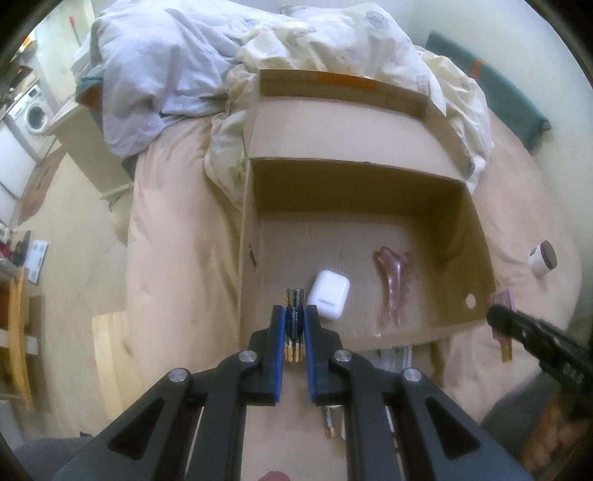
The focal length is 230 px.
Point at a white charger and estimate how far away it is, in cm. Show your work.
Position in the image: (328, 294)
Endpoints: (312, 287), (345, 301)
Apparent size = √((345 - 312)² + (301 - 287)²) = 36 px
Physical size ≈ 4.2 cm
Depth = focal length · physical size / apparent size = 230 · 4.2 / 36 = 26.8 cm
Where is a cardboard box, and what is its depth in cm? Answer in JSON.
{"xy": [357, 166], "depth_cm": 22.9}
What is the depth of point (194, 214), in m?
0.310
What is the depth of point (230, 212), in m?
0.313
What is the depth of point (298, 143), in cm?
23.4
